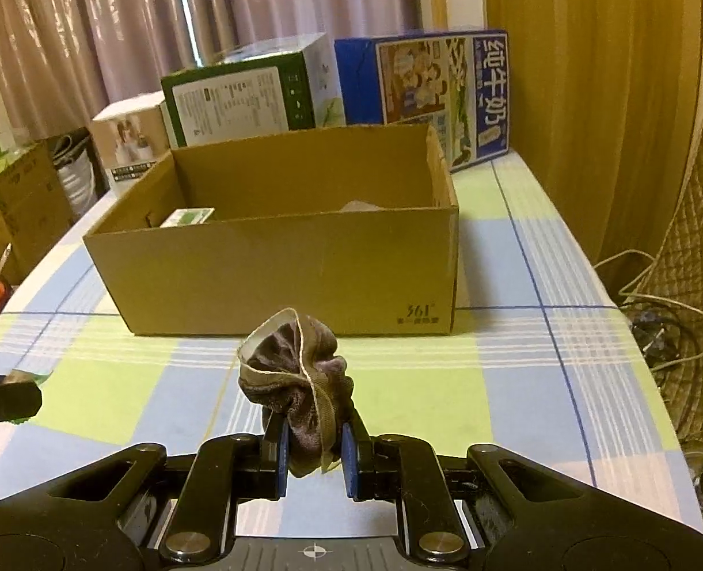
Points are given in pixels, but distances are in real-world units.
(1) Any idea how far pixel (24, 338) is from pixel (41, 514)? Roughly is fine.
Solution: It's about 538 millimetres.
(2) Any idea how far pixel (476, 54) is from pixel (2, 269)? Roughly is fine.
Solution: It's about 1339 millimetres.
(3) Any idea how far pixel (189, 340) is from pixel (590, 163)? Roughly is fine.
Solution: It's about 805 millimetres.
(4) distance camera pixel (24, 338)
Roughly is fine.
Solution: It's 437 millimetres away.
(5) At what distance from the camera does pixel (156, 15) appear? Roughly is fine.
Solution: Around 1246 millimetres.
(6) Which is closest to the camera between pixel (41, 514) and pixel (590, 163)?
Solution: pixel (41, 514)
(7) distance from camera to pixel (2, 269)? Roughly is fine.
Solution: Pixel (2, 269) sits about 984 millimetres away.
